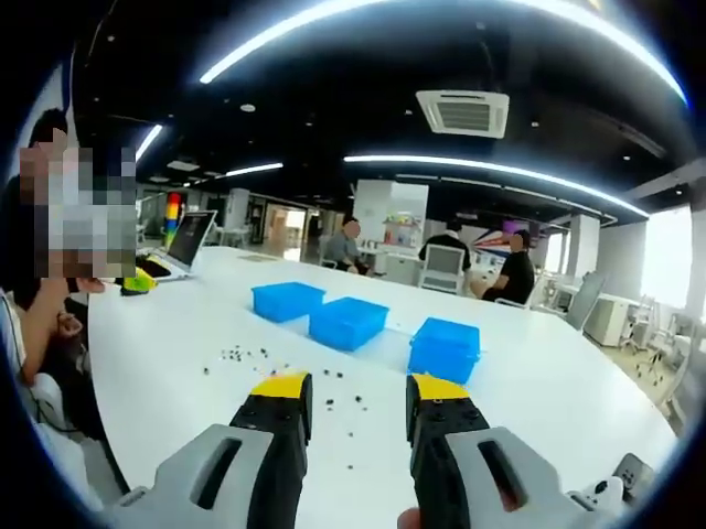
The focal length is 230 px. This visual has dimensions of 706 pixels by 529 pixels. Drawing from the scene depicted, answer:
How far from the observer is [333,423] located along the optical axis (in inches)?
8.92

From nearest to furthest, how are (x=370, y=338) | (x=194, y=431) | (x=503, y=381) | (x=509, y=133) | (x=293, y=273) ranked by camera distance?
1. (x=194, y=431)
2. (x=503, y=381)
3. (x=370, y=338)
4. (x=293, y=273)
5. (x=509, y=133)

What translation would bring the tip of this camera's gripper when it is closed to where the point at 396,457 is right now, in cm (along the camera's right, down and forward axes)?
(2.9, 14.4, 5.2)

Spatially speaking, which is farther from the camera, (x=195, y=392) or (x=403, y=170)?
(x=403, y=170)

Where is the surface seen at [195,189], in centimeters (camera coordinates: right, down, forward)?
(-379.2, -182.9, 427.5)

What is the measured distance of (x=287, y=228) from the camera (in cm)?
452.8

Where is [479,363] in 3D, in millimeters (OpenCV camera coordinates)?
(249, 198, 402)

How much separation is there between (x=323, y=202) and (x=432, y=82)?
3.326 meters

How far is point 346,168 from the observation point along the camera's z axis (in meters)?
4.706

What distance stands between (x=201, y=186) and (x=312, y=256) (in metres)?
3.214

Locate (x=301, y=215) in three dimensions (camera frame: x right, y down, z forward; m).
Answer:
(-1.140, -1.051, 4.581)

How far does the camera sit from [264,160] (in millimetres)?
4390

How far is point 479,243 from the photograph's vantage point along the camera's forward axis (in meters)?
4.853

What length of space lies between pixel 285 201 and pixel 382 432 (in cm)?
478.5

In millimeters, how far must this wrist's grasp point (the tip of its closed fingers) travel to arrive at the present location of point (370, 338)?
366

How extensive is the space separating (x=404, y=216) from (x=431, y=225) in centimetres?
109.1

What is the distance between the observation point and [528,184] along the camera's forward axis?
3.653 m

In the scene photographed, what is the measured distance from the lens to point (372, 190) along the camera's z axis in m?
4.763

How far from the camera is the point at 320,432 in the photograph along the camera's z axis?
0.209 metres

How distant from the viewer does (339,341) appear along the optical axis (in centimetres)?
42.7

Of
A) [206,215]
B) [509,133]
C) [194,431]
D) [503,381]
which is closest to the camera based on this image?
[194,431]

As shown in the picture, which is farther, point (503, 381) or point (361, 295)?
point (361, 295)

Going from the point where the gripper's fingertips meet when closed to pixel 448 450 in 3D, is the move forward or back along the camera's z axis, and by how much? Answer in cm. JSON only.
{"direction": "back", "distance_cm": 7.9}

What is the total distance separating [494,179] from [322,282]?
466.4 centimetres

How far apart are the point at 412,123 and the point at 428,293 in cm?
269.8

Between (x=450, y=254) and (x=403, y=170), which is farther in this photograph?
(x=403, y=170)

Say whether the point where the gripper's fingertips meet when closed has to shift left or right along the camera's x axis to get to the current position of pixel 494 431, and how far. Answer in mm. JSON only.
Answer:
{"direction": "right", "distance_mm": 33}
